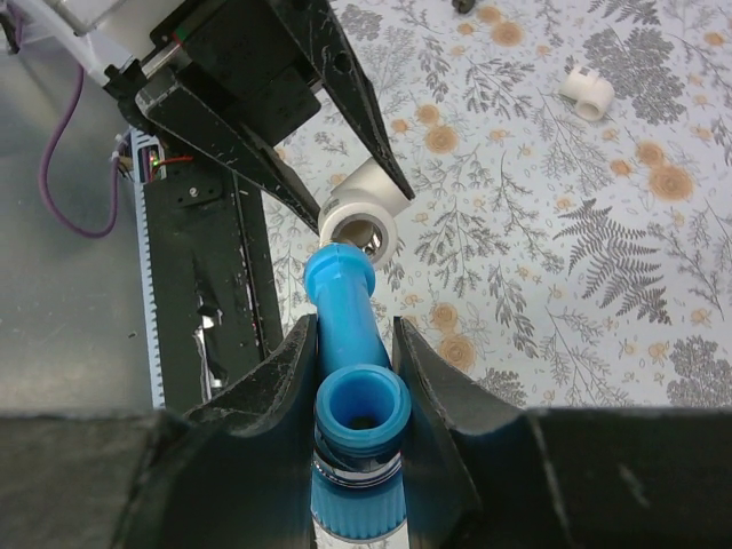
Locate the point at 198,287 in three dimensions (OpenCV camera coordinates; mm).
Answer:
(-194, 14, 524)

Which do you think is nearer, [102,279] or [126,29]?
[126,29]

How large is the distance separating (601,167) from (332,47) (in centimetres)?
43.5

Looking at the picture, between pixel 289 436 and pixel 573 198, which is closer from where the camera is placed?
pixel 289 436

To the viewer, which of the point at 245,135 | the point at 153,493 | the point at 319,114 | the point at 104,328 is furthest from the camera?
the point at 319,114

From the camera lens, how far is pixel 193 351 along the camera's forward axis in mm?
502

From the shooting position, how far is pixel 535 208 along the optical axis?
512mm

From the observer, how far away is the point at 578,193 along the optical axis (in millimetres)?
512

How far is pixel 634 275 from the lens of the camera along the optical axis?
47.8 cm

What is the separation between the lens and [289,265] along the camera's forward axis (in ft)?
1.719

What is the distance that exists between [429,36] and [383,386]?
2.008ft

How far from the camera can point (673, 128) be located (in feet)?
1.716

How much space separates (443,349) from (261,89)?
1.098 feet

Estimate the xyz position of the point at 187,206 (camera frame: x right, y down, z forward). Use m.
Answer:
(-0.220, -0.087, 0.555)

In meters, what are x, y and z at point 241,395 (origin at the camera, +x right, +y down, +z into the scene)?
(-0.023, 0.023, 0.085)

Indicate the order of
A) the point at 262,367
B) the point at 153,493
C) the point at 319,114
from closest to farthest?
the point at 153,493, the point at 262,367, the point at 319,114

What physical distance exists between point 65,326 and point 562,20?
0.737m

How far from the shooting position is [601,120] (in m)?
0.536

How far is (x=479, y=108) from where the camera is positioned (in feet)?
1.837

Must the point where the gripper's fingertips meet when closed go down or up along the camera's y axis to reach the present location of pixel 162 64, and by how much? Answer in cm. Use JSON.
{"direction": "up", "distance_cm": 10.7}

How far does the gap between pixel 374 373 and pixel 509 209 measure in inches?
17.80

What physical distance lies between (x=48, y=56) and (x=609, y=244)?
0.817 meters

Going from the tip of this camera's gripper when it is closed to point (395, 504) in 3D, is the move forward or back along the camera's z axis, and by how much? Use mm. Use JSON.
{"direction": "back", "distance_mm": 34}

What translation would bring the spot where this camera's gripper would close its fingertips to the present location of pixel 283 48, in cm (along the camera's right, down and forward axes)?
(-3.6, -12.5, 6.1)

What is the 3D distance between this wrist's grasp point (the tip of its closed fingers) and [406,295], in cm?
35.3

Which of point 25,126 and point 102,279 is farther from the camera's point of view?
point 25,126

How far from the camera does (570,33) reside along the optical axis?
22.74 inches
